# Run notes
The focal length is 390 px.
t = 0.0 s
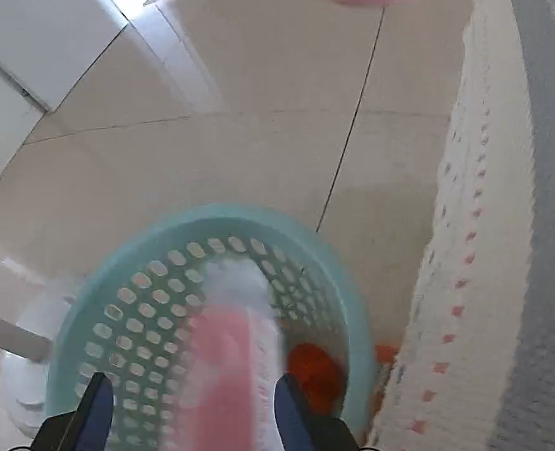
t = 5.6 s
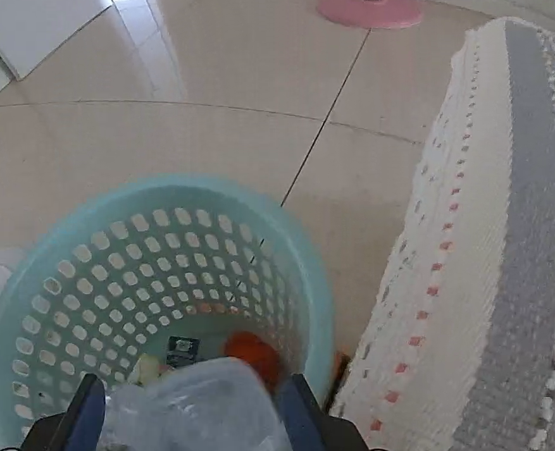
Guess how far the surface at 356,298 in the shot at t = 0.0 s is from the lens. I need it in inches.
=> 9.4 inches
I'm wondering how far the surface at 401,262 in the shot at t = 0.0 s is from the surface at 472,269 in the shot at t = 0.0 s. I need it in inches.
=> 17.8 inches
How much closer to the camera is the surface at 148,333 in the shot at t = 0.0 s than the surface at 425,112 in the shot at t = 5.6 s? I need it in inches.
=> 18.4 inches
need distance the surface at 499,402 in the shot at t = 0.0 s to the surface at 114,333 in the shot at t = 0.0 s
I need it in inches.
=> 13.1 inches
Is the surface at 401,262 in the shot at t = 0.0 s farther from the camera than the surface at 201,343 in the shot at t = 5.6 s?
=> yes
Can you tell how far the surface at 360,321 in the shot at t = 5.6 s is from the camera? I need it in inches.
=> 22.1 inches
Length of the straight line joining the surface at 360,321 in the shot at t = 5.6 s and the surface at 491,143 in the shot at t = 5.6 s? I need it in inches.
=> 15.9 inches
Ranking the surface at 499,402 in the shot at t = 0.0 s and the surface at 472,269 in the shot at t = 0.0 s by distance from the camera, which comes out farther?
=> the surface at 472,269 in the shot at t = 0.0 s
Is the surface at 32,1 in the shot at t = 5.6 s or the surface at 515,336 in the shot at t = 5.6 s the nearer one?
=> the surface at 515,336 in the shot at t = 5.6 s
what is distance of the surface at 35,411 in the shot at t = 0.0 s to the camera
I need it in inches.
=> 24.4 inches
